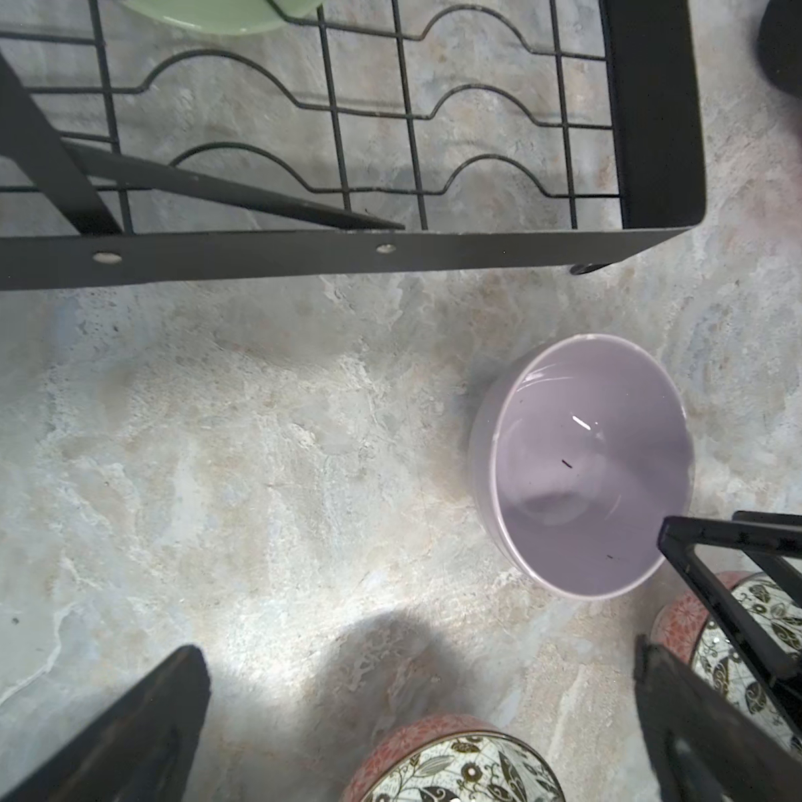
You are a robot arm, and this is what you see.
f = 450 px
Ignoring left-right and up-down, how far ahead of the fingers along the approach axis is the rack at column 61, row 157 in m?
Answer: 0.056 meters
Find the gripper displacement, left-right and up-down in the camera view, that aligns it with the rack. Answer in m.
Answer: left 0.085 meters, up 0.090 meters
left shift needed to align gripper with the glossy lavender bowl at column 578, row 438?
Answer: no
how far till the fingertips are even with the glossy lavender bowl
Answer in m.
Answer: 0.163 meters
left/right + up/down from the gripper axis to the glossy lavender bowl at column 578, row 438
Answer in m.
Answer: right 0.089 meters, down 0.044 meters
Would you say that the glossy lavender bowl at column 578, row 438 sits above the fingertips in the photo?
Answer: yes
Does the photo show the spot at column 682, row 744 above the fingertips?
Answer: no
